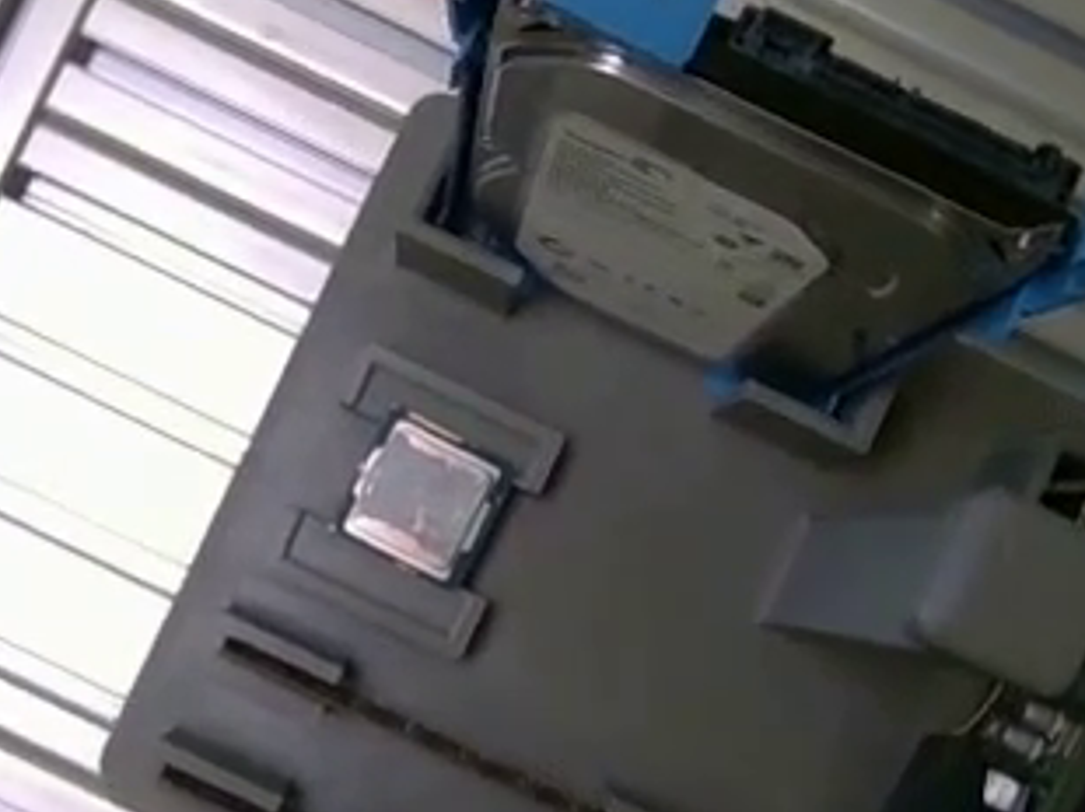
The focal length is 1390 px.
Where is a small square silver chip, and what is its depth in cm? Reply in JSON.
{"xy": [428, 495], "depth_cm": 35.5}
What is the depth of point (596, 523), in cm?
36.7
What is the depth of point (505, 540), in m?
0.37
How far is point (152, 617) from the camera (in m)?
0.37
